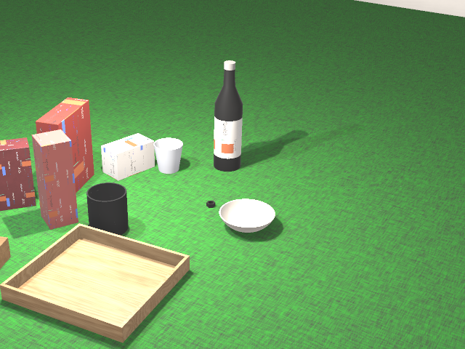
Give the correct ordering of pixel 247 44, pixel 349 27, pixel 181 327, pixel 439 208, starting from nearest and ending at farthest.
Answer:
pixel 181 327 < pixel 439 208 < pixel 247 44 < pixel 349 27

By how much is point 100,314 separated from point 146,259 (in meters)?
0.203

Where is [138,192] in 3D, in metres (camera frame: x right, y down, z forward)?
(-0.244, 0.046, 1.785)

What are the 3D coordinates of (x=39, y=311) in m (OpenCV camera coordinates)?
(-0.376, 0.267, 1.344)

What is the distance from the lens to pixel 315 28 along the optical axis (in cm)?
322.0

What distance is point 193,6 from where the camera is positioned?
353.6 cm

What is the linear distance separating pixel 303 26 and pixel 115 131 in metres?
1.436

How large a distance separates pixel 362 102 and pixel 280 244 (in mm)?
967

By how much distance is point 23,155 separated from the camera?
64.56 inches

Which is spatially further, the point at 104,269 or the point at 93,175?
the point at 93,175

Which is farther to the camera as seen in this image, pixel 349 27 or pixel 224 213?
pixel 349 27

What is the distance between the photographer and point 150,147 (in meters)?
1.878

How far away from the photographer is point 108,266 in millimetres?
1485

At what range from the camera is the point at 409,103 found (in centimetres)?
239.9

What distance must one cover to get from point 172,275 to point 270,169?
59.7 centimetres

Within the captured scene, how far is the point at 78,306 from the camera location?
53.64 inches

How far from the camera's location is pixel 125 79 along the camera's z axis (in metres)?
2.536
